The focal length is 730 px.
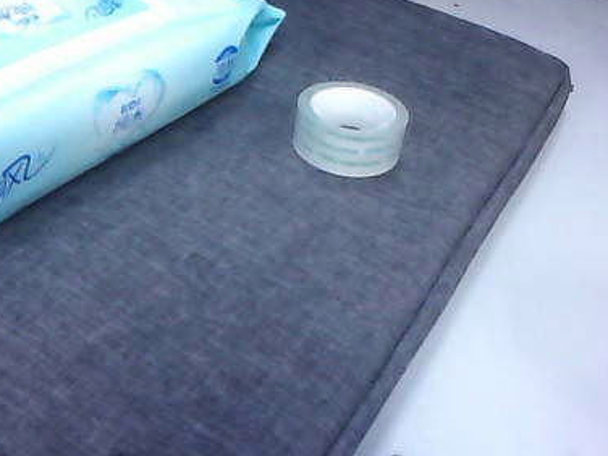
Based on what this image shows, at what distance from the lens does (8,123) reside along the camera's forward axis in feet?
0.779

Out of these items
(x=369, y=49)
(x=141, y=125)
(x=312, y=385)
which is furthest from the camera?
(x=369, y=49)

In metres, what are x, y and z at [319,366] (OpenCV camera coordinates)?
(0.005, 0.042, 0.227)

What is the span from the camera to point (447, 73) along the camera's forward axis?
1.168 feet

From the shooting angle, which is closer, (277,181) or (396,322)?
(396,322)

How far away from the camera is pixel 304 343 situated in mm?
232

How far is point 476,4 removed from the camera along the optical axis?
470 millimetres

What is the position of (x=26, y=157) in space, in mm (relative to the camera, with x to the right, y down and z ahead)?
(-91, -23, 245)

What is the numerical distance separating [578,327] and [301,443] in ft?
0.418

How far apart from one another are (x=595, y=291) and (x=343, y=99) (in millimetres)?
128

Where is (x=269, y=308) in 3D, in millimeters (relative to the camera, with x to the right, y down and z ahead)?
(-11, 26, 241)

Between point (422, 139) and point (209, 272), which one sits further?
point (422, 139)

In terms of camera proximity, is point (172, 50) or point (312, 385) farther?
point (172, 50)

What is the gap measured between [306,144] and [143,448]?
136 mm

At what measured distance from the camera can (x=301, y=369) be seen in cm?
22.6

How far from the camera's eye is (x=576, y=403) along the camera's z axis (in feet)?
0.835

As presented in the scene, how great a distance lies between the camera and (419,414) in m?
0.246

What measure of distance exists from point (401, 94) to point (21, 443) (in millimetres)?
217

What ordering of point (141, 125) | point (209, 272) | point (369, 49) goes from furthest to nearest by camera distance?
point (369, 49) > point (141, 125) > point (209, 272)

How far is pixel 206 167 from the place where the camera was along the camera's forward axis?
0.287m

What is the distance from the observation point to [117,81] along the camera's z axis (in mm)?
263
